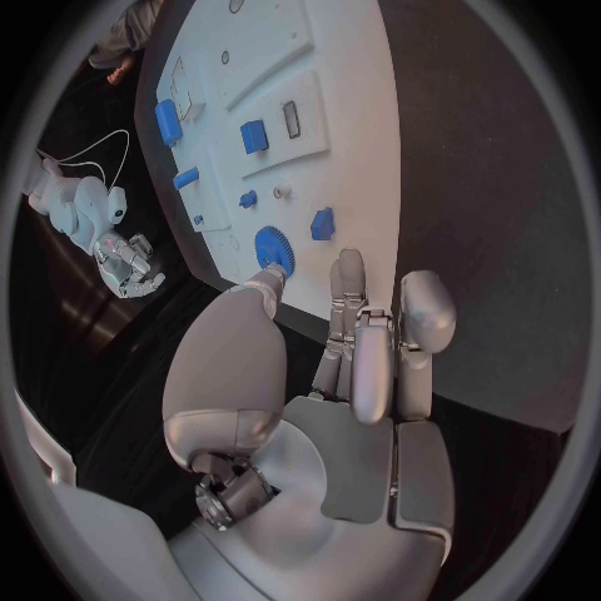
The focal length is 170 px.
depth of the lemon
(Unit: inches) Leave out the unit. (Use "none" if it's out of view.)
none

